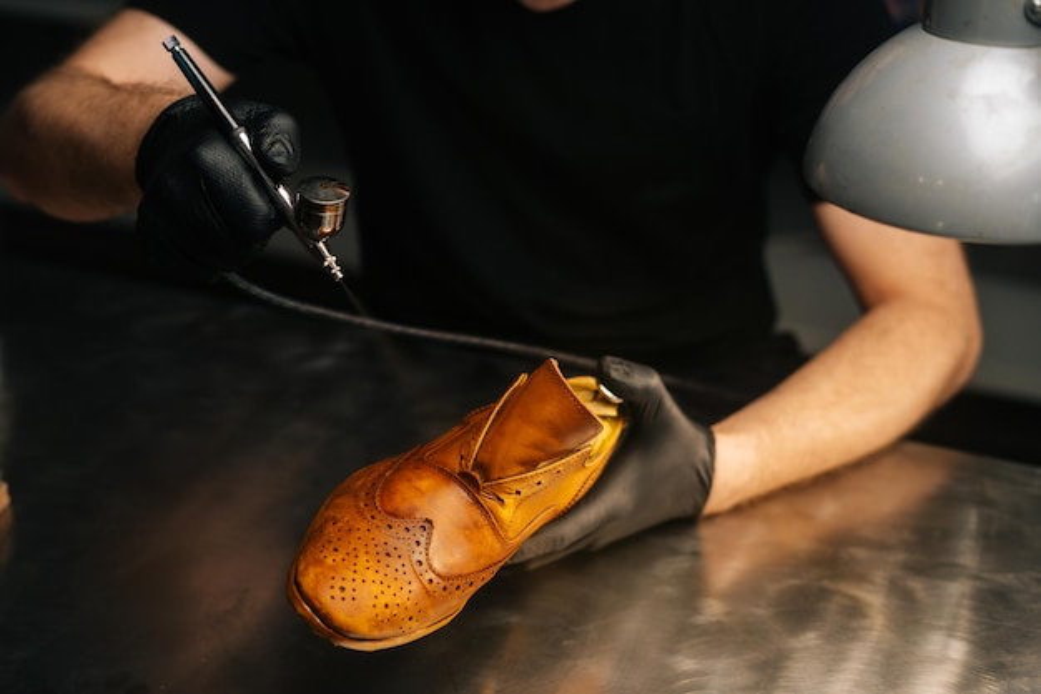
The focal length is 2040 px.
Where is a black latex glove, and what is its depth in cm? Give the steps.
Pixel: (634, 471)
Endpoints: (541, 565), (679, 408)
Size in the image = sqrt((679 - 541)^2 + (565 - 408)^2) = 209 px
Actual size: about 11.9 cm
Depth = focal length * actual size / size in the image = 2040 * 11.9 / 209 = 116.2 cm
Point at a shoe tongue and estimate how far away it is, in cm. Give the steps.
Pixel: (534, 426)
Endpoints: (476, 471), (574, 393)
Size in the image = sqrt((574 - 476)^2 + (471 - 393)^2) = 125 px
Actual size: about 6.6 cm
Depth = focal length * actual size / size in the image = 2040 * 6.6 / 125 = 107.7 cm
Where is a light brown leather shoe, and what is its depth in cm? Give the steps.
Pixel: (448, 513)
Endpoints: (308, 619), (601, 396)
Size in the image = sqrt((601 - 308)^2 + (619 - 396)^2) = 368 px
Actual size: about 19.2 cm
Depth = focal length * actual size / size in the image = 2040 * 19.2 / 368 = 106.4 cm
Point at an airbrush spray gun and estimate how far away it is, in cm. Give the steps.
Pixel: (293, 207)
Endpoints: (167, 40), (360, 310)
Size in the image = sqrt((360 - 167)^2 + (310 - 40)^2) = 332 px
Actual size: about 17.5 cm
Depth = focal length * actual size / size in the image = 2040 * 17.5 / 332 = 107.5 cm
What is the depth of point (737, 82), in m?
1.462
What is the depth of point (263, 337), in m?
1.393
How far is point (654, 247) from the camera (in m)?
1.547
